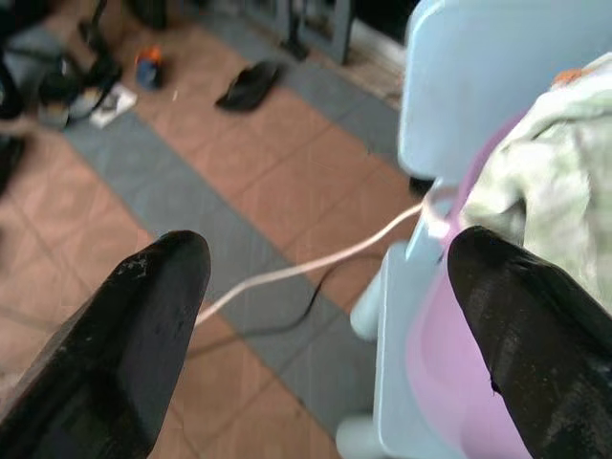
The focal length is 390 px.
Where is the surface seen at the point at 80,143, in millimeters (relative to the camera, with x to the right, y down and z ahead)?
(-604, -224, 1019)

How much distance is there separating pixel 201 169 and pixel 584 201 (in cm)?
92.5

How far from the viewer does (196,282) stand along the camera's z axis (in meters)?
0.095

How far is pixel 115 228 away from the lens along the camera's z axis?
915 millimetres

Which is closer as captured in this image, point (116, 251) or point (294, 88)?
point (116, 251)

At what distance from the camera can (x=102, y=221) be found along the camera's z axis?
921mm

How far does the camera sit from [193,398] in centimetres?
75.7

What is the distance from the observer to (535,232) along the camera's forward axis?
178 mm

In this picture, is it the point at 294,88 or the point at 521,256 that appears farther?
the point at 294,88

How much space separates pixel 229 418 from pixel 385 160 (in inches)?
27.64

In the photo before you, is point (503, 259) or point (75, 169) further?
point (75, 169)

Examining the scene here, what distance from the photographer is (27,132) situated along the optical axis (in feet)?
3.380

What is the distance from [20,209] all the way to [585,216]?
3.675ft

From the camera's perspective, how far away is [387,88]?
1.117 meters

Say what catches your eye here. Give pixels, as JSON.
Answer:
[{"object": "pink basin", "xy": [436, 368]}]

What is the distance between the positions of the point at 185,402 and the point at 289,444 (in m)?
0.216

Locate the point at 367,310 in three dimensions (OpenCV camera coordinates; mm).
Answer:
(110, 153, 725)

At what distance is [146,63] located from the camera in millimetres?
1090
